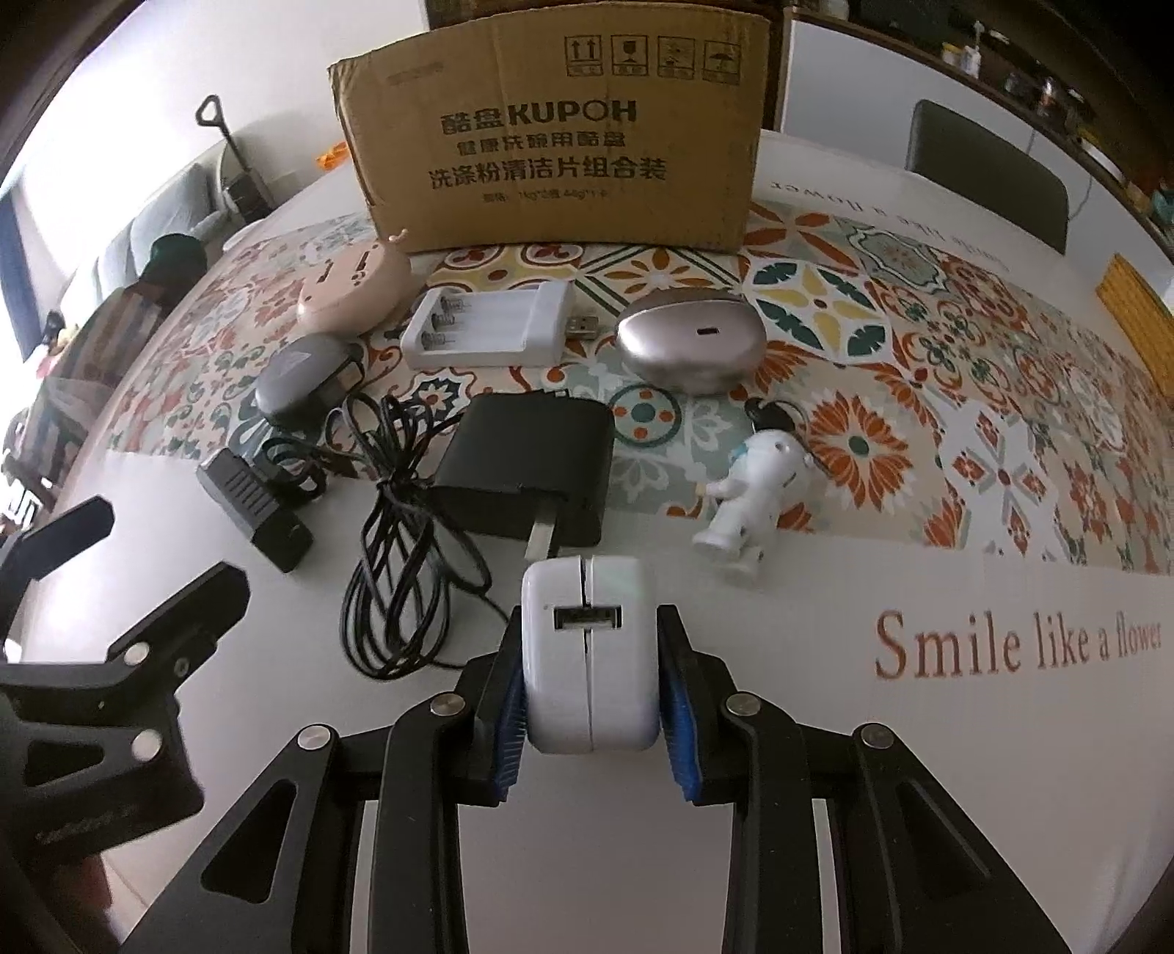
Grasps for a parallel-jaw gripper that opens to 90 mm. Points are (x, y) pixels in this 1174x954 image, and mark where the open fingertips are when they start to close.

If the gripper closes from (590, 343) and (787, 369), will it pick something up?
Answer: Yes

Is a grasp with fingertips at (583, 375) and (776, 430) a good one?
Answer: No

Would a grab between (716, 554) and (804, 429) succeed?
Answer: No

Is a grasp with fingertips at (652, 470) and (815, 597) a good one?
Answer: Yes

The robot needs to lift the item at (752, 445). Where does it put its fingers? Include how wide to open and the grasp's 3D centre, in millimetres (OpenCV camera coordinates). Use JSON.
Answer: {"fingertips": [[686, 472], [807, 551]], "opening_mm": 49, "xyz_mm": [51, 2, 145]}

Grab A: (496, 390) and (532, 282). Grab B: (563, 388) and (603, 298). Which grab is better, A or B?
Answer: A

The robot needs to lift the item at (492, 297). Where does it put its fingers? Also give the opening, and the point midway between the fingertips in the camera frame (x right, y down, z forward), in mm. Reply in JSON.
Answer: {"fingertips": [[481, 382], [524, 287]], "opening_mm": 71, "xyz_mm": [-42, -83, 200]}

